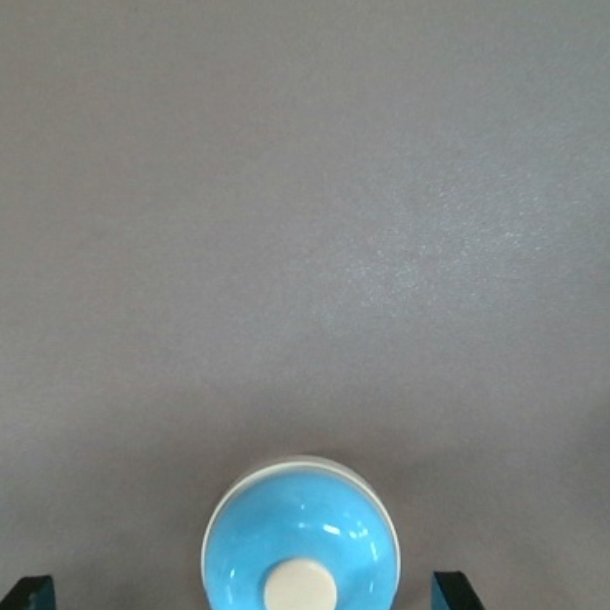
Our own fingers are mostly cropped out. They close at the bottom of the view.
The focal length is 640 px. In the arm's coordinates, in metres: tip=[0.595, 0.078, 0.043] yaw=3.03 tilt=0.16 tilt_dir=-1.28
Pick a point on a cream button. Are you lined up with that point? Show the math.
Cream button: at (299, 591)
Where the gripper would land: (250, 567)
Offset right in the picture ≈ 0.015 m
Offset up in the picture ≈ -0.005 m
Picture right, in the arm's axes = (cos(yaw), sin(yaw)) = (cos(3.03), sin(3.03)) = (-0.994, 0.111)
Picture up, in the arm's axes = (-sin(yaw), cos(yaw)) = (-0.111, -0.994)
Move = offset right * picture right + offset up * picture up = 0.015 * (-0.994, 0.111) + (-0.005) * (-0.111, -0.994) = (-0.014, 0.007) m
New position = tip + move = (0.595, 0.078) + (-0.014, 0.007) = (0.581, 0.085) m
Distance to move = sqrt((-0.014)^2 + 0.007^2) = 0.016 m
Lined up (within 0.02 m)? 0.016 < 0.02, so yes
